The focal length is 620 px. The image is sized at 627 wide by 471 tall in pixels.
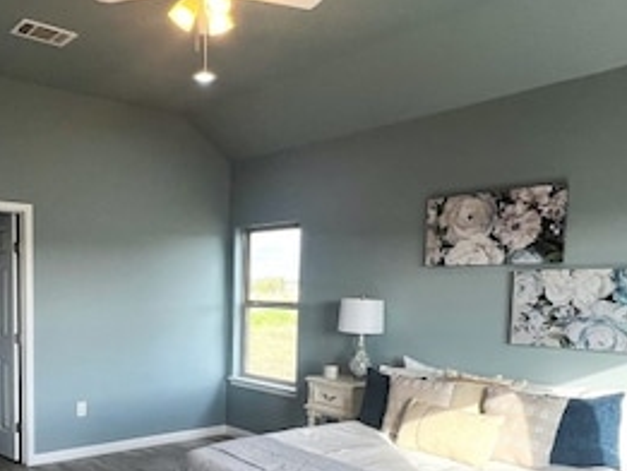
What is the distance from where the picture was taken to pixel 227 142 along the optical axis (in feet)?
18.9

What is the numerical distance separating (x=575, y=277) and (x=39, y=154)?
3782 mm

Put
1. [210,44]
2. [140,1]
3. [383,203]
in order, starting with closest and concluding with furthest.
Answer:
1. [140,1]
2. [210,44]
3. [383,203]

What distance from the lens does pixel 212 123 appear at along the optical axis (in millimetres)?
5585

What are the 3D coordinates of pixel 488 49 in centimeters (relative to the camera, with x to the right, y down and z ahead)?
(94, -100, 389)

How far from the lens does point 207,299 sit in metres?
5.68

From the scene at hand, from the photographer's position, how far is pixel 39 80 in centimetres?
457

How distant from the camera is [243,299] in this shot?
19.1ft

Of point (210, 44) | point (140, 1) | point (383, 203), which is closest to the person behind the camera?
point (140, 1)

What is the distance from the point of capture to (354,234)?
494 centimetres

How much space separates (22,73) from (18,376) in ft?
7.40

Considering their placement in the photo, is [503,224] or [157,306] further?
[157,306]

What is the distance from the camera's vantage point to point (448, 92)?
4299mm

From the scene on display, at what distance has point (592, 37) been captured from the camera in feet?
11.9

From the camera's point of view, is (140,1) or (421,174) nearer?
(140,1)

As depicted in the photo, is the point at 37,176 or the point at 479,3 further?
the point at 37,176

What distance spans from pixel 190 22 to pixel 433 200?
7.61ft

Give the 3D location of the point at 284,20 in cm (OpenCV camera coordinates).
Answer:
(-20, -118, 375)

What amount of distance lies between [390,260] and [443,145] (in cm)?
86

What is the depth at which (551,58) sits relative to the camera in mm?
3821

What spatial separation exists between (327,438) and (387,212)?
1.96 m

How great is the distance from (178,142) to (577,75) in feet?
10.3

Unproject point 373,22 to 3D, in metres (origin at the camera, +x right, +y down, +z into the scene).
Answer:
(0.29, -1.15, 3.79)
